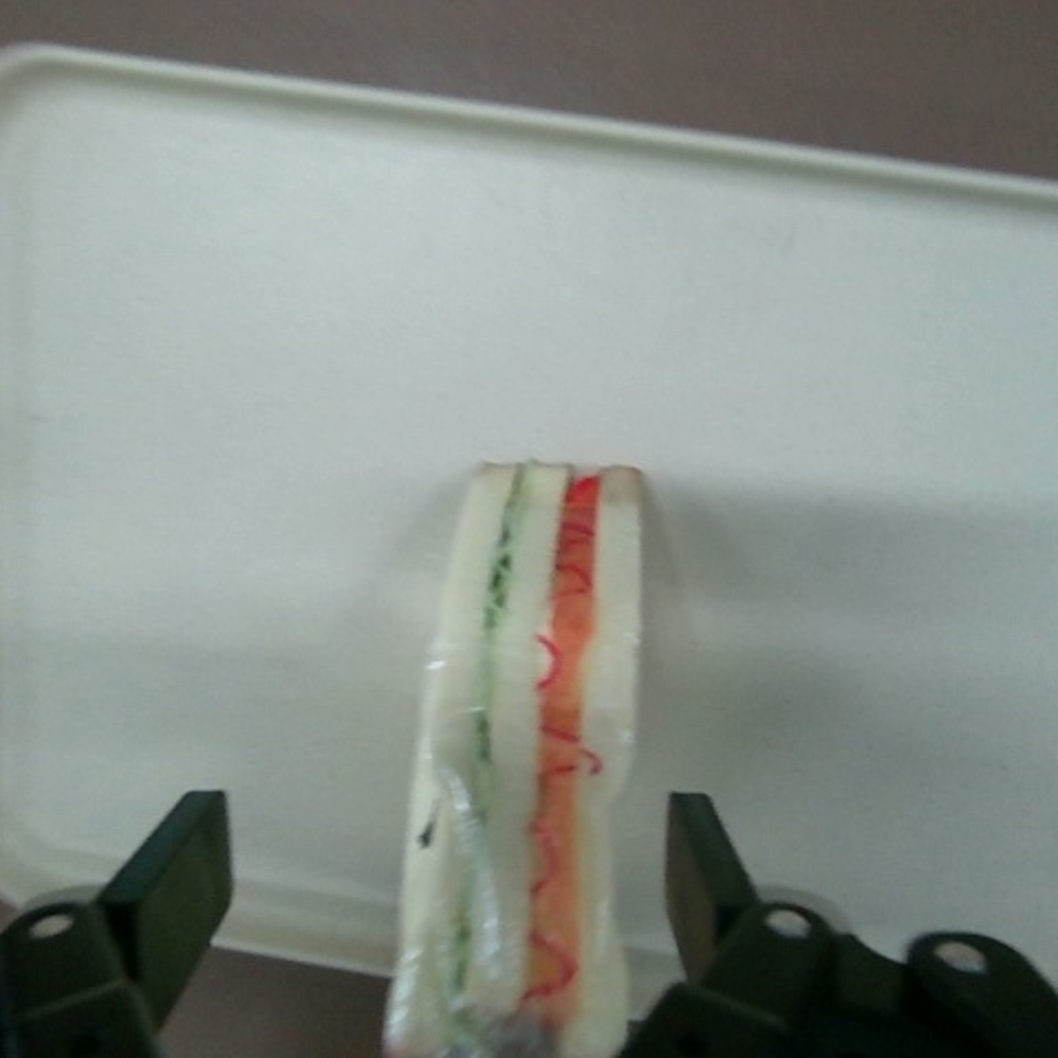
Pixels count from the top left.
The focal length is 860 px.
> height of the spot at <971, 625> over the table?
0.0 centimeters.
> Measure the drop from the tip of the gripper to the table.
10.0 centimeters.
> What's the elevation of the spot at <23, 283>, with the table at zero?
0.0 centimeters.
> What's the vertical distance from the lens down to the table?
24.6 centimeters.
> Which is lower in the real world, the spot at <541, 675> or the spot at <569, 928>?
The spot at <541, 675>.
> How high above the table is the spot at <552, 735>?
8.1 centimeters.
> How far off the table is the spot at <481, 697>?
7.7 centimeters.
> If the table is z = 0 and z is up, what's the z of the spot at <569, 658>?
7.1 centimeters.
